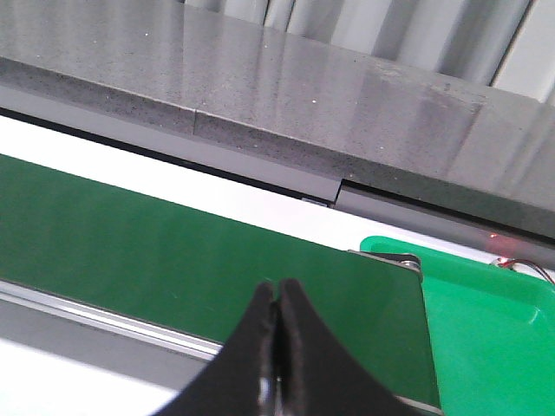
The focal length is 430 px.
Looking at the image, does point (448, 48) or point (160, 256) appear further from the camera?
point (448, 48)

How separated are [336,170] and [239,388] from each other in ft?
1.760

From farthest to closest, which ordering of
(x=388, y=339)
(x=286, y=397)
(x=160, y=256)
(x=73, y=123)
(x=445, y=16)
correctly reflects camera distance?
(x=445, y=16), (x=73, y=123), (x=160, y=256), (x=388, y=339), (x=286, y=397)

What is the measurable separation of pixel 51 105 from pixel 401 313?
55.4 cm

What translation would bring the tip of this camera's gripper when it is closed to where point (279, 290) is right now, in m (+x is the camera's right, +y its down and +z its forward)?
(-0.002, -0.009, -0.012)

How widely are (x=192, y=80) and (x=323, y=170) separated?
260 mm

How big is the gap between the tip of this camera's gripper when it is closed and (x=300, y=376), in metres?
0.046

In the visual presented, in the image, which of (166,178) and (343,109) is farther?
(343,109)

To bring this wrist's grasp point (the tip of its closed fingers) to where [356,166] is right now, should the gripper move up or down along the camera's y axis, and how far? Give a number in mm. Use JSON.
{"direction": "up", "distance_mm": 74}

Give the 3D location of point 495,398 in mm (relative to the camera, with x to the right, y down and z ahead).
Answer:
(210, 190, 409)

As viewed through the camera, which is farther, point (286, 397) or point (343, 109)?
point (343, 109)

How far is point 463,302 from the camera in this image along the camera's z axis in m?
0.517

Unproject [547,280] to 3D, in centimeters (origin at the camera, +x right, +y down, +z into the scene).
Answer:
(36.2, 10.9, 57.1)

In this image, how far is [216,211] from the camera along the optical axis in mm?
563

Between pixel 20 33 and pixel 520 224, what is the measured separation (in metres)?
0.789

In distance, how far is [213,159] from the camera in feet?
2.056

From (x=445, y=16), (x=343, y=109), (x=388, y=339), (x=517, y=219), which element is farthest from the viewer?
(x=445, y=16)

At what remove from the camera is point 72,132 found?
2.114 ft

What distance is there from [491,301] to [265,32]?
2.601 feet

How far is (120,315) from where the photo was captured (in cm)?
31.8

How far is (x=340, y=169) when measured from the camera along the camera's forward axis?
589 mm

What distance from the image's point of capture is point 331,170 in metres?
0.593

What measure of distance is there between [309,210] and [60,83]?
15.38 inches

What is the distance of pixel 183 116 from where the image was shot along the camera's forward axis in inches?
23.28

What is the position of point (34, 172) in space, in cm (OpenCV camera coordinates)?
(-24.5, -2.6, 44.0)

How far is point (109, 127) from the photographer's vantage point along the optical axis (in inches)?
24.72

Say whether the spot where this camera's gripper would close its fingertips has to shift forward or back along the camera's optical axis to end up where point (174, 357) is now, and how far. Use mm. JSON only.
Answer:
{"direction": "forward", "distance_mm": 214}
